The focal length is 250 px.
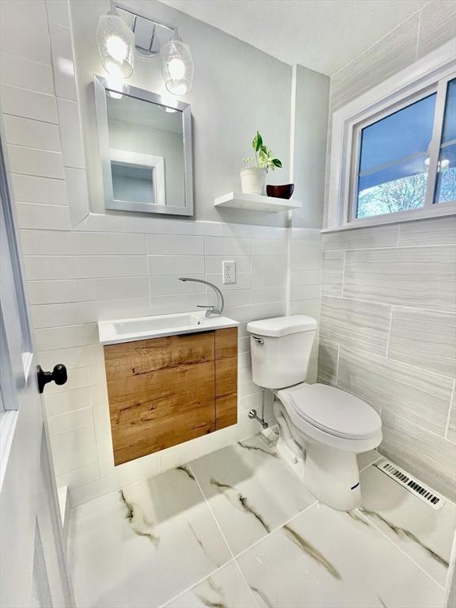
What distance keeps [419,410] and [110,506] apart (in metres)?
1.59

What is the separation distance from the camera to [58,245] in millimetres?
1022

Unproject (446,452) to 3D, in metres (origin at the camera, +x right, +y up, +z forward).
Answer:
(1.04, -0.71, 1.21)

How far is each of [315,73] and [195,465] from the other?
2.38 meters

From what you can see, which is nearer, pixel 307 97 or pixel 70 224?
pixel 70 224

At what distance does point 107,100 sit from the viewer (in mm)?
1054

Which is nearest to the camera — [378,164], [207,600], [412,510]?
[207,600]

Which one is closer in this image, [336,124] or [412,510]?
[412,510]

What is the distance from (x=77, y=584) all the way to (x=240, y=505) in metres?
0.67

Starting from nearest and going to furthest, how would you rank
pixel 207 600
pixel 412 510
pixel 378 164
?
pixel 207 600 → pixel 412 510 → pixel 378 164

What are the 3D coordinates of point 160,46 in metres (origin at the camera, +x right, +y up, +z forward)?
(-0.30, 1.14, 1.12)

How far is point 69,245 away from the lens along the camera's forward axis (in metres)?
1.04

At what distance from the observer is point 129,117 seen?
111 cm

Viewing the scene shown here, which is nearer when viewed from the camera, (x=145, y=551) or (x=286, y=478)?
(x=145, y=551)

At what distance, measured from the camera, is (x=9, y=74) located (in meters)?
0.88

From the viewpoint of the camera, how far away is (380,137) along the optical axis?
57.0 inches

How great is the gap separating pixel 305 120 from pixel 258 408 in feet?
5.91

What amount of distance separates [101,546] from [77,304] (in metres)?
1.00

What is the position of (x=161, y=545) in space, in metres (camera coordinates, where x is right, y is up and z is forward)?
(-0.27, -0.99, 1.04)

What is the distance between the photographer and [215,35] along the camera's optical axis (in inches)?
48.4

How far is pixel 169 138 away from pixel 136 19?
0.45 meters

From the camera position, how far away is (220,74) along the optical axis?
126 centimetres

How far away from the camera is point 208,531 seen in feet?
3.57
